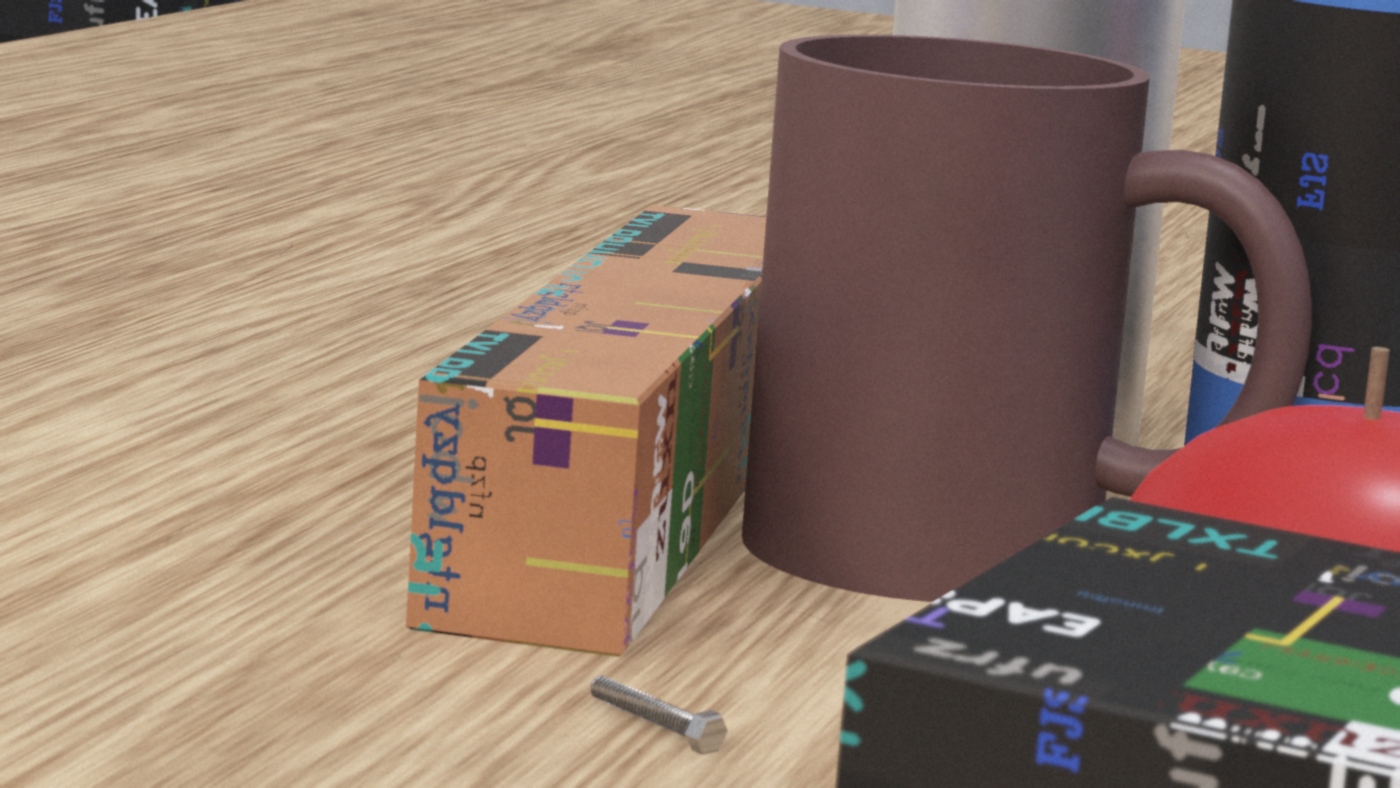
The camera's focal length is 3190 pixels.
(1) what depth is the spot at pixel (1220, 11) at
Solution: around 398.7 centimeters
(2) Which is more close to camera, the mug at (966, 303) or the spot at pixel (1044, 36)?
Solution: the mug at (966, 303)
(3) Between the box at (589, 439) and the spot at pixel (1306, 545), which is at greater depth?
Solution: the box at (589, 439)
(4) Is the distance from the camera to the spot at pixel (598, 618) greater than the distance to the spot at pixel (735, 290)?
Solution: nope
